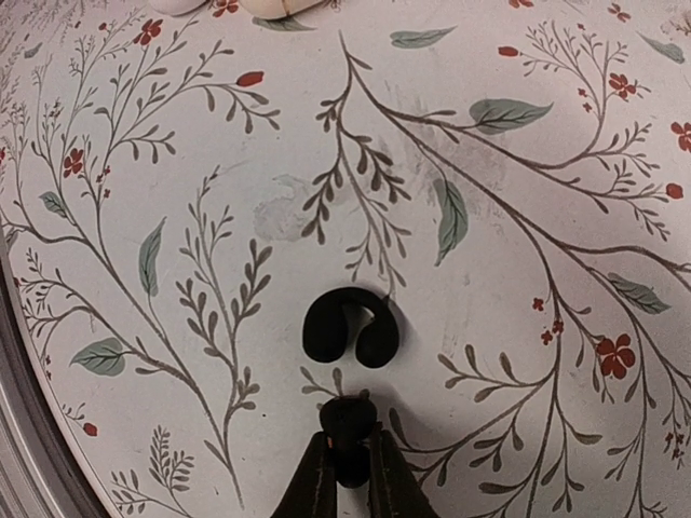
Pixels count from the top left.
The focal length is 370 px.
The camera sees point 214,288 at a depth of 11.6 cm.
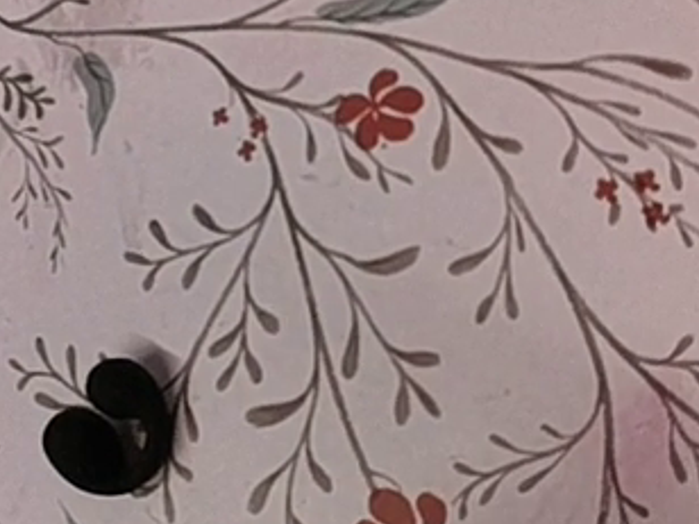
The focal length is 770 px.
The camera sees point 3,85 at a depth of 18.4 cm.
